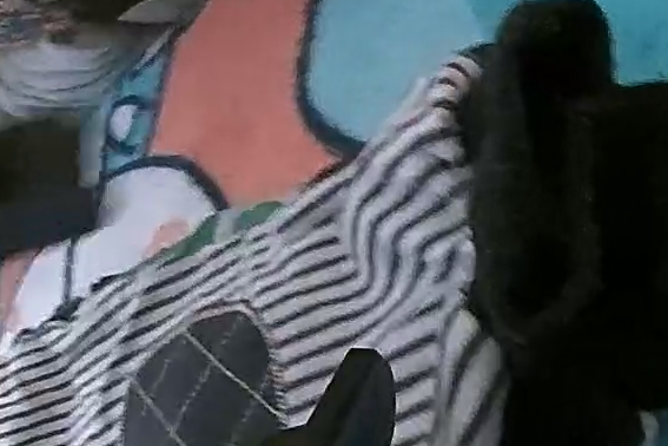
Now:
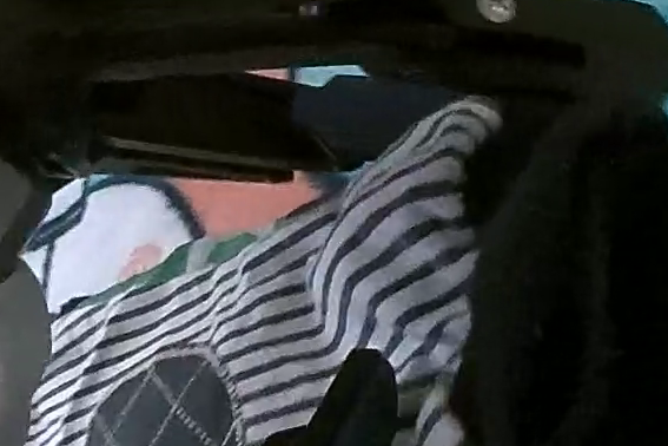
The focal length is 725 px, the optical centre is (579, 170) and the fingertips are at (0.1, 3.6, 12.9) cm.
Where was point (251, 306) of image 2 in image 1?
[284, 262]
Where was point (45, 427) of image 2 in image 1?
[80, 401]
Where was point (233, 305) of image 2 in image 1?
[266, 263]
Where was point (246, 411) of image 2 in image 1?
[284, 354]
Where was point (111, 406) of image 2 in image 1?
[147, 371]
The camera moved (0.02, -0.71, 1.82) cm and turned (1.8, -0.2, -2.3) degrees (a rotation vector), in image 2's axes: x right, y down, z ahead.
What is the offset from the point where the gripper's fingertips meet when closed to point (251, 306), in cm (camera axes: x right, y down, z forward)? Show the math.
In image 1: (284, 262)
Lens distortion: too large to triangulate
Depth by eye ≈ 16.3 cm
Right of the camera ≈ -8.1 cm
Down from the camera ≈ 3.3 cm
From the fingertips = (right, down, depth) - fingertips = (-8.1, 3.3, 16.3) - (0.1, 3.6, 12.9) = (-8.2, -0.3, 3.4) cm
Is that point where the fingertips would close? no
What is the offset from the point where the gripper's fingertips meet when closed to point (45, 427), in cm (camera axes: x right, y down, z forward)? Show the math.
In image 1: (80, 401)
Lens distortion: too large to triangulate
Depth by eye ≈ 20.3 cm
Right of the camera ≈ -19.9 cm
Down from the camera ≈ 9.6 cm
From the fingertips = (right, down, depth) - fingertips = (-19.9, 9.6, 20.3) - (0.1, 3.6, 12.9) = (-20.0, 6.0, 7.4) cm
Is that point where the fingertips would close? no
